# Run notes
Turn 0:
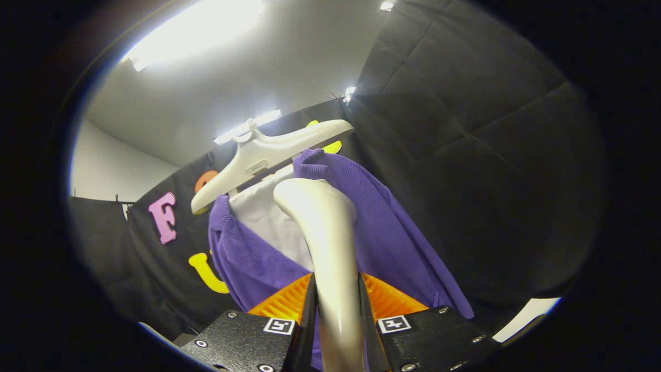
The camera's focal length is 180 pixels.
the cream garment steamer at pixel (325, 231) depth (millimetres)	131
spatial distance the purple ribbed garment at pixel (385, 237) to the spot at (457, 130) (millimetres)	519
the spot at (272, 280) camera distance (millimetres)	218
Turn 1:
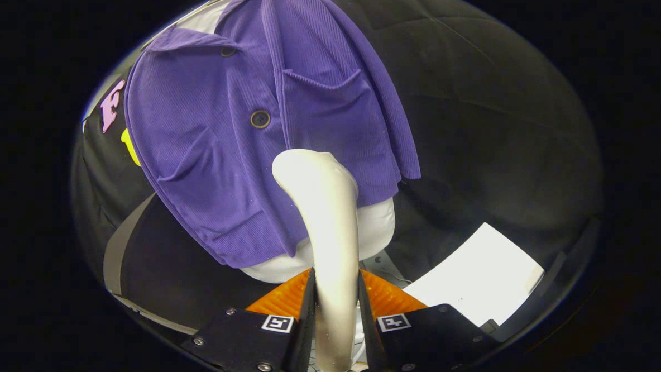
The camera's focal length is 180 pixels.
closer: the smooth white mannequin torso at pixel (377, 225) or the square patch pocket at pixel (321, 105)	square patch pocket
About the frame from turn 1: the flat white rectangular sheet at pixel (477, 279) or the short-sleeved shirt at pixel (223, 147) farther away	flat white rectangular sheet
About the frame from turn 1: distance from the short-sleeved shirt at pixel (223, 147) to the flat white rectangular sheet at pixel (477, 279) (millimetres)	551
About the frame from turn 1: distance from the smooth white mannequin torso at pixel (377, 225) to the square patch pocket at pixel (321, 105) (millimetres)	202
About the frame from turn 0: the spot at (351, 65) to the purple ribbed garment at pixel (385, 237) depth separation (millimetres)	2009
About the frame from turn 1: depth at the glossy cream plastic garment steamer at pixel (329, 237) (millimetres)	122
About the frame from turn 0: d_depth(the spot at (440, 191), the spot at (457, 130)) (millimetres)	191
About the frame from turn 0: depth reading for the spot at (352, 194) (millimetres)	267
